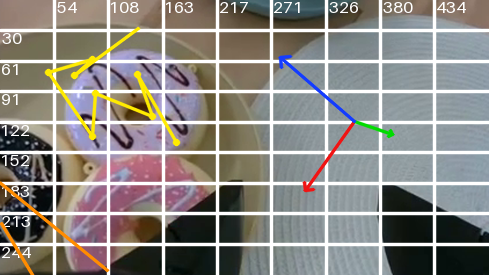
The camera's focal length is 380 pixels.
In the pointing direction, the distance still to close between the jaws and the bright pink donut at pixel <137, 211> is 7.3 centimeters.
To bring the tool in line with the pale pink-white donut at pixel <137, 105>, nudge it left.
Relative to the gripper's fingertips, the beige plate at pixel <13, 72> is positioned 18.2 centimeters left, 1.3 centimeters up and 13.9 centimeters forward.
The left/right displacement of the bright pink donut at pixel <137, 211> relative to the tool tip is 8.6 centimeters left.
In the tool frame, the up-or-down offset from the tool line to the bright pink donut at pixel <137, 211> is 4.8 centimeters down.
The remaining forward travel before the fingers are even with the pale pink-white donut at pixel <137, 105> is 13.1 centimeters.
